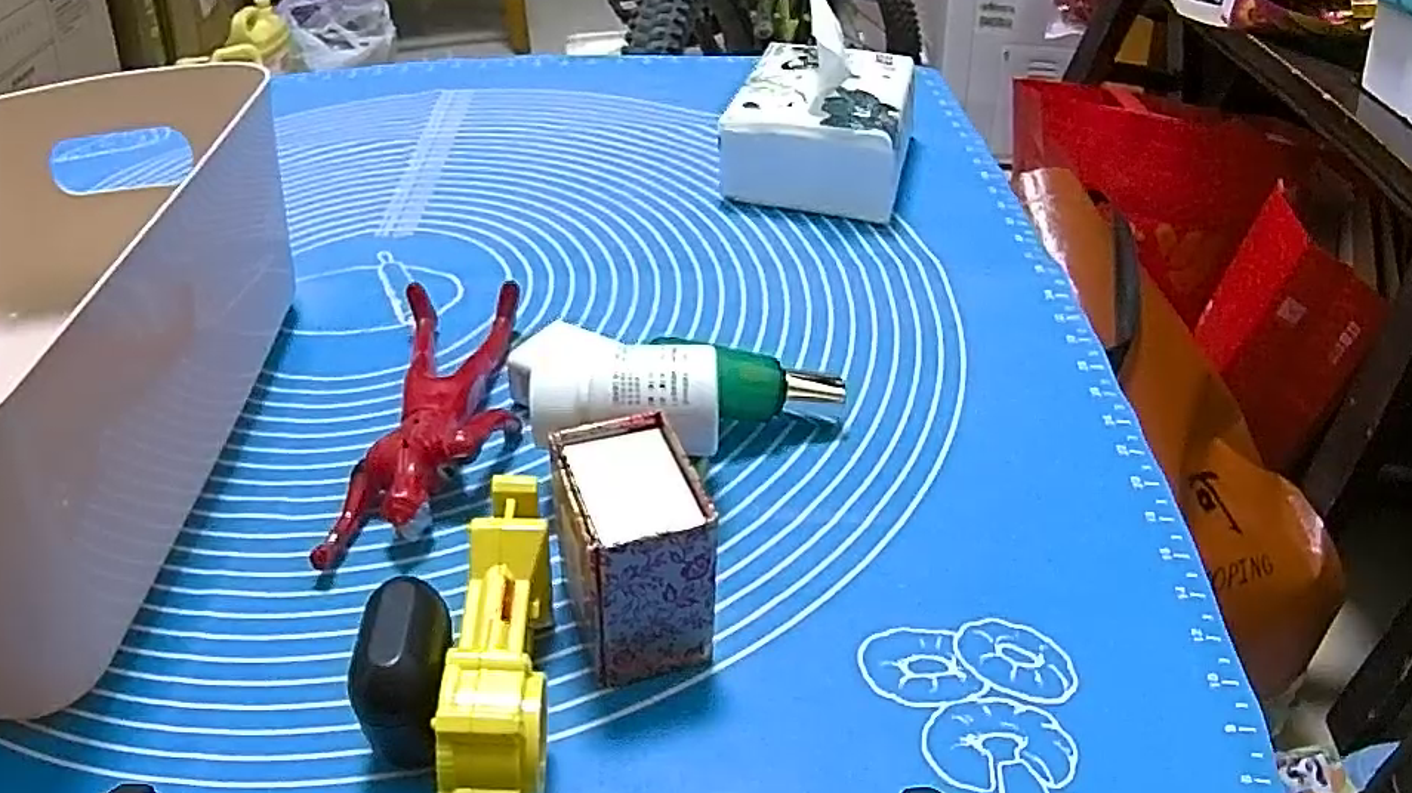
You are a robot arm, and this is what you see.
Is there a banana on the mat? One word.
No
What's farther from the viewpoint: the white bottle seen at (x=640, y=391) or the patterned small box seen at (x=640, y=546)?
white bottle
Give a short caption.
Assorted small objects on a blue mat
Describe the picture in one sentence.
A blue mat with white printed circles holds a red figure, a yellow toy, a black rounded case, a patterned box, a white and green bottle-like object, a tissue box and a pale bin.
